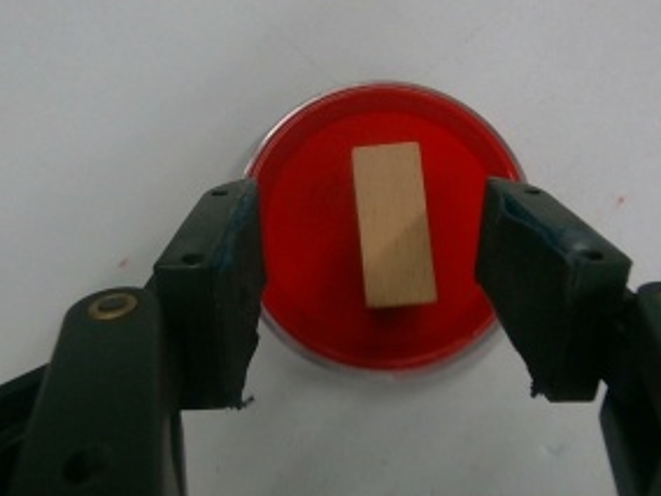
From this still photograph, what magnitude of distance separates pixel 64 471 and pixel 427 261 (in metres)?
0.077

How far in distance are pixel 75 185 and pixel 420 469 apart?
129mm

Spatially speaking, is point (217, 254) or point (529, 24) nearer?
point (217, 254)

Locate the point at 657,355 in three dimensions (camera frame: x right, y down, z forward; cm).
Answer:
(4.3, 1.4, 6.4)

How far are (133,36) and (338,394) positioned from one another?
0.410ft

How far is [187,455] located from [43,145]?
101 mm

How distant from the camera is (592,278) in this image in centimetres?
7.3

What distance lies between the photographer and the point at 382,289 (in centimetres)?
10.9

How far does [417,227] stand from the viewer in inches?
4.31

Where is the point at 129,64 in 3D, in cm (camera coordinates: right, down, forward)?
(-6.2, -5.6, 15.7)

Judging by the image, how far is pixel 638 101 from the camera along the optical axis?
0.149 metres

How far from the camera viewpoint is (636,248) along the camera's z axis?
0.144m

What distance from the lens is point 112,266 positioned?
14.8cm

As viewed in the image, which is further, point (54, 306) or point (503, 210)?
point (54, 306)

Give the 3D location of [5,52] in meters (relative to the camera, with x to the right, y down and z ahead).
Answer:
(-0.100, -0.061, 0.158)

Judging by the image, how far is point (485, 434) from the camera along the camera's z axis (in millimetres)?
138

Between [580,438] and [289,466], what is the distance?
81 mm

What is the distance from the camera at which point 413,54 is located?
0.504 ft

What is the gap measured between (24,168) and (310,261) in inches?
3.66

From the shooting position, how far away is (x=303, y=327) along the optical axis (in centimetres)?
13.0
